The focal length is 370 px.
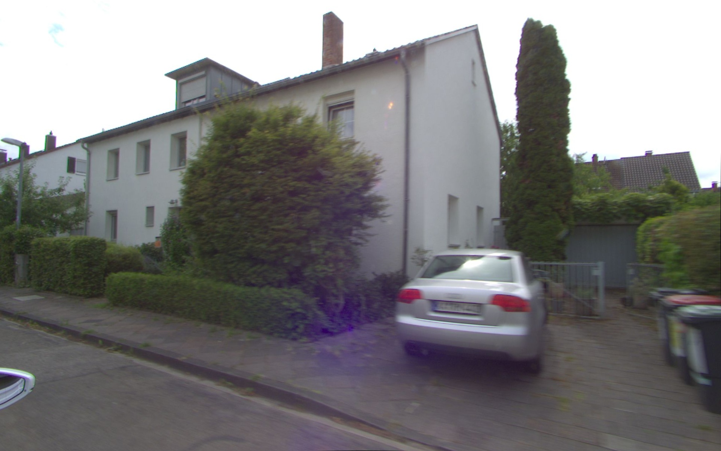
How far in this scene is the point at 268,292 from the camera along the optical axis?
5929 millimetres

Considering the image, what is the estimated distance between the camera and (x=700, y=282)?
15.9 ft

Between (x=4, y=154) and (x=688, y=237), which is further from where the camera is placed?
(x=4, y=154)

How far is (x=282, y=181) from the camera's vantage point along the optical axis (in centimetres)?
620

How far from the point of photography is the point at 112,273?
8.66 meters

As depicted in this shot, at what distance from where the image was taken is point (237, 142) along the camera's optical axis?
682 centimetres

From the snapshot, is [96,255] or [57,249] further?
[57,249]

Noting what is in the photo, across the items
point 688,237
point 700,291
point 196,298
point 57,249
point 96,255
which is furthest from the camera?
point 57,249

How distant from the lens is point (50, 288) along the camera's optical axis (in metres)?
10.8

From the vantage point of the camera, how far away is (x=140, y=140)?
50.9 ft

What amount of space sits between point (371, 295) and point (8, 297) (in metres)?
9.62

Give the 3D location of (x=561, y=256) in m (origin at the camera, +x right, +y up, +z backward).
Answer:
(6.08, -0.71, -11.16)

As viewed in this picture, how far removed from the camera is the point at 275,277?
6131mm

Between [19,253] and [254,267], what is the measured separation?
10.9 metres

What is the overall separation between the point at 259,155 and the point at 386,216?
12.4 ft

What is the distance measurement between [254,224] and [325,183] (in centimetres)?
141

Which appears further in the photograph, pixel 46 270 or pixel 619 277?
pixel 619 277

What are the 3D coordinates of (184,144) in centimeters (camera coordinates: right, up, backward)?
(-705, 338, -1469)

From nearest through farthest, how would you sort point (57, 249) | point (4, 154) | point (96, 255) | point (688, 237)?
point (688, 237), point (96, 255), point (57, 249), point (4, 154)

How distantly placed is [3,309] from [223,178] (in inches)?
244

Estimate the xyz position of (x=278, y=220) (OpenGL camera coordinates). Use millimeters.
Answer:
(-1377, 190, -6118)

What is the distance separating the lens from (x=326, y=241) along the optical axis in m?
6.04

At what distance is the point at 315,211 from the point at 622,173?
4154 cm
